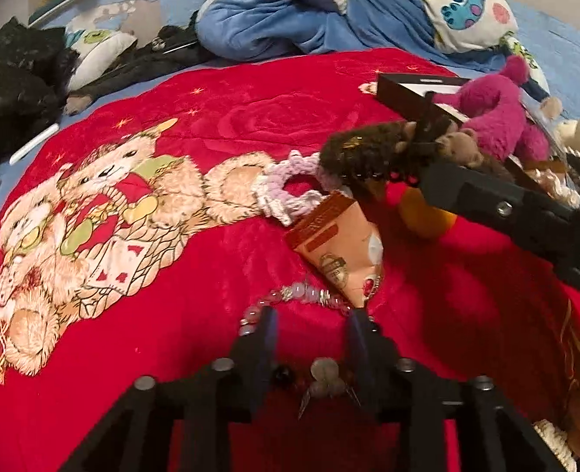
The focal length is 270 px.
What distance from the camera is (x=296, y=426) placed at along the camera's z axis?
0.090 metres

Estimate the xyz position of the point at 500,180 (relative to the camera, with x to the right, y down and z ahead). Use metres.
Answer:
(0.074, -0.021, 0.071)

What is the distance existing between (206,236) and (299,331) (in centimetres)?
8.5

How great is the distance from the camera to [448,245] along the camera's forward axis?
0.492 feet

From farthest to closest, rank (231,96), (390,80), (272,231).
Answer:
(231,96) → (390,80) → (272,231)

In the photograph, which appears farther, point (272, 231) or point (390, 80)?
point (390, 80)

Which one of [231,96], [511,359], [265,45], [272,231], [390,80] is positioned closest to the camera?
[511,359]

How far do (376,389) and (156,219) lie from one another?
0.585ft

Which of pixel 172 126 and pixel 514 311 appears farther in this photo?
pixel 172 126

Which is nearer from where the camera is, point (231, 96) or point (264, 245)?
point (264, 245)

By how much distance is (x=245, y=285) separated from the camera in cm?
14.0

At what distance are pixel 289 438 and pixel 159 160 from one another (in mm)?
257

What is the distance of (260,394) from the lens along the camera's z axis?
7.1 cm

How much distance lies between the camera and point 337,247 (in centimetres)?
12.5

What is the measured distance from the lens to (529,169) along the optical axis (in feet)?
0.522

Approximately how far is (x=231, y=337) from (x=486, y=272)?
0.155m

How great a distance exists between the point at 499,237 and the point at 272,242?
0.535 feet

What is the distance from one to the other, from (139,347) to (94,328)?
0.038 m

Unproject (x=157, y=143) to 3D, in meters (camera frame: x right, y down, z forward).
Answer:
(-0.155, -0.107, 0.269)

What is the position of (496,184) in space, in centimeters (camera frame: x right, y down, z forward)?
(7.2, -1.9, 7.2)

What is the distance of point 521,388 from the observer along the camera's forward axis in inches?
3.17

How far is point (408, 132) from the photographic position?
0.107m

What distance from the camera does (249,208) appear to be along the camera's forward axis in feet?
0.600
